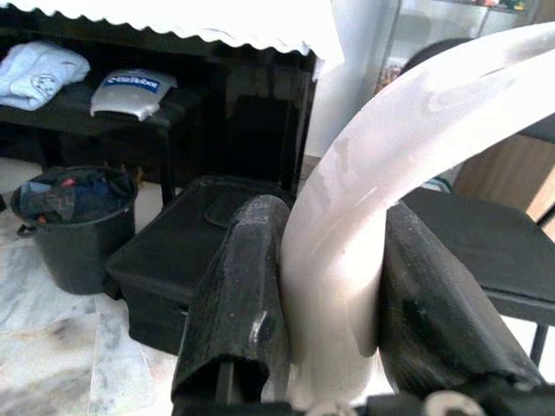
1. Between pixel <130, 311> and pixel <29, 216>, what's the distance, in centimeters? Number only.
33.3
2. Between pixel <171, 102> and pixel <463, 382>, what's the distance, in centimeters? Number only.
96.2
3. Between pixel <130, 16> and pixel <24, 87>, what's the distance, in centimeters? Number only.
31.8
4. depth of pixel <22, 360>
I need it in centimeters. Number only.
79.8
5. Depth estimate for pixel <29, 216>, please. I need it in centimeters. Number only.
83.3
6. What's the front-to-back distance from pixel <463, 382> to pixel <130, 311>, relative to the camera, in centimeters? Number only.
72.6
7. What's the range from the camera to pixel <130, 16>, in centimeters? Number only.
81.8
